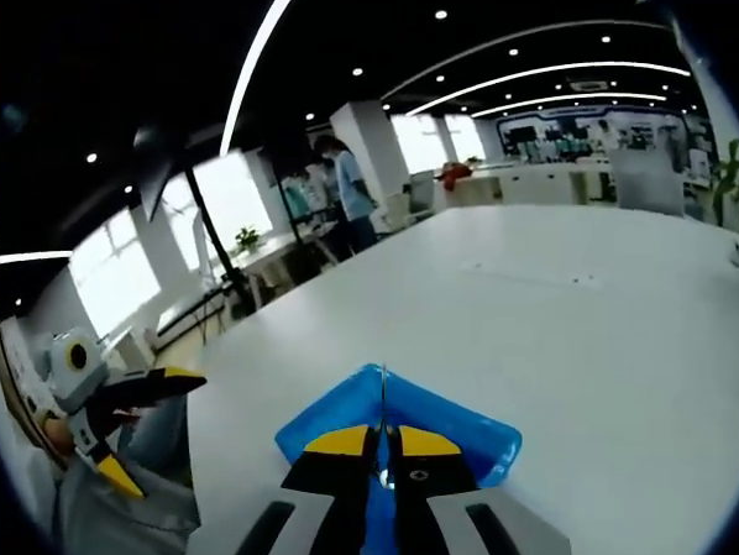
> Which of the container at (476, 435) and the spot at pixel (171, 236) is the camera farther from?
the spot at pixel (171, 236)
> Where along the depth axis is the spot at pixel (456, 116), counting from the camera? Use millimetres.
approximately 5365 millimetres
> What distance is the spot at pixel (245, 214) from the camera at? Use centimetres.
approximately 384.7 centimetres
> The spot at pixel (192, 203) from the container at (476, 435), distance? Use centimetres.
approximately 454.6 centimetres
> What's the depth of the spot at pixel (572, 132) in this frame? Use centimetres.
approximately 318.8 centimetres
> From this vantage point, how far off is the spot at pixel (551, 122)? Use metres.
approximately 3.560 metres
